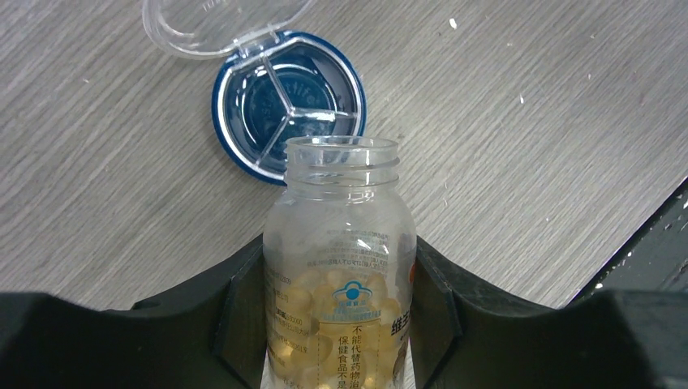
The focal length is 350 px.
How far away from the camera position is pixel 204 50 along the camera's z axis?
17.4 cm

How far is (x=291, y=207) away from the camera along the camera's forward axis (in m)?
0.102

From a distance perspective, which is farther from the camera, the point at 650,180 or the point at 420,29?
the point at 650,180

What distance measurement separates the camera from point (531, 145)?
0.215 m

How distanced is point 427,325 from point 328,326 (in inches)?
1.10

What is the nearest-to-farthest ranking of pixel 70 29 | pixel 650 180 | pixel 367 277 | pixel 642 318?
pixel 642 318 < pixel 367 277 < pixel 70 29 < pixel 650 180

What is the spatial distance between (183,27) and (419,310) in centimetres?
16.8

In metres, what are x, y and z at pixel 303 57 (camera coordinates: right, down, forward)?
(-0.020, -0.067, 0.171)

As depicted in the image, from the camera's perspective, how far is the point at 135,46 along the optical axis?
0.549ft

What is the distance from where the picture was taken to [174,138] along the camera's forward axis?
176 mm

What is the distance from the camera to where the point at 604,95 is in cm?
22.1

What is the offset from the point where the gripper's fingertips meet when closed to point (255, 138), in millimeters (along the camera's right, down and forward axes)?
(-41, -46, 26)

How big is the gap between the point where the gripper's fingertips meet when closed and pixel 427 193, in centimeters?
7.9

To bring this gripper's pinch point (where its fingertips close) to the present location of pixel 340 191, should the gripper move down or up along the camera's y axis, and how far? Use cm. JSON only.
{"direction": "up", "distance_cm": 1.9}

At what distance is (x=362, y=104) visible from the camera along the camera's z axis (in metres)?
0.175

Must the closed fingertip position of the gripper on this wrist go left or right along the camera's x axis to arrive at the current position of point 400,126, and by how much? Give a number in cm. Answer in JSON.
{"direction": "right", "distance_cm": 3.5}

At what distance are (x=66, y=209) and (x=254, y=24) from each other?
0.429 ft

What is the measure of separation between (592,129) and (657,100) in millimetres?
52

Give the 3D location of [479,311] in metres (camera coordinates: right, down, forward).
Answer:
(0.024, 0.021, 0.063)

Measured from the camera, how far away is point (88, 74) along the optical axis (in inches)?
6.50

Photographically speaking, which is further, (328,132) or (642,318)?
(328,132)

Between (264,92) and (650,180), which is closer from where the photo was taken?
(264,92)

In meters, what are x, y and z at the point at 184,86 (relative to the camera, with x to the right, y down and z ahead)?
(-0.079, -0.054, 0.174)

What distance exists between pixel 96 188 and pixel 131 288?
5.4 centimetres

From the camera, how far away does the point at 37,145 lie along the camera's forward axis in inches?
6.49

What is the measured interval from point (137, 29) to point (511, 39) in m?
0.201

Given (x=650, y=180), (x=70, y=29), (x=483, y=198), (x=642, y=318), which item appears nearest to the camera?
(x=642, y=318)
